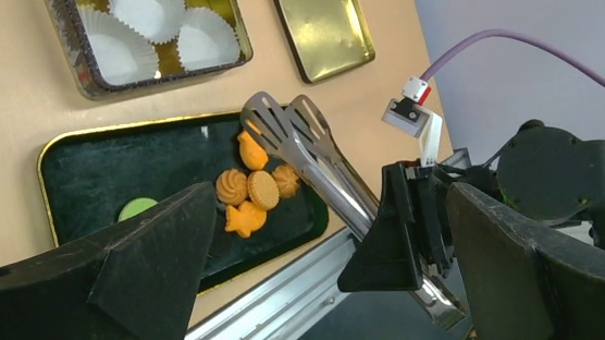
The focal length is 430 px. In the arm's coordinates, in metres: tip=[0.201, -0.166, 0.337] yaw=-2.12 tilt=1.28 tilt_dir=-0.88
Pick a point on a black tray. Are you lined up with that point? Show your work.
Black tray: pixel (91, 170)
Where the gripper would land, going straight down: (66, 226)
Gap right in the image ≈ 0.014 m
Gap up in the image ≈ 0.051 m
Image right, in the arm's axes = (cos(yaw), sin(yaw)) = (cos(-2.12), sin(-2.12)) = (-0.522, -0.853)
Image up, in the arm's axes = (-sin(yaw), cos(yaw)) = (0.853, -0.522)
Move = gap right · image right + gap up · image up = 0.014 · (-0.522, -0.853) + 0.051 · (0.853, -0.522) = (0.036, -0.039) m
Target = tip + move = (0.201, -0.166) + (0.036, -0.039) = (0.237, -0.205) m
Length of the move = √(0.036² + (-0.039)²) = 0.053 m
Lined up (within 0.02 m)? 0.053 ≥ 0.02, so no
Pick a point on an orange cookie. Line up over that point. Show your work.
Orange cookie: pixel (263, 192)
Where the gripper would land, going straight down: (66, 226)
Gap right in the image ≈ 0.193 m
Gap up in the image ≈ 0.045 m
Image right, in the arm's axes = (cos(yaw), sin(yaw)) = (cos(-2.12), sin(-2.12)) = (-0.522, -0.853)
Image up, in the arm's axes = (-sin(yaw), cos(yaw)) = (0.853, -0.522)
Move = gap right · image right + gap up · image up = 0.193 · (-0.522, -0.853) + 0.045 · (0.853, -0.522) = (-0.062, -0.188) m
Target = tip + move = (0.201, -0.166) + (-0.062, -0.188) = (0.139, -0.354) m
Length of the move = √((-0.062)² + (-0.188)²) = 0.198 m
Lined up before moving (within 0.02 m)? 0.198 ≥ 0.02, so no
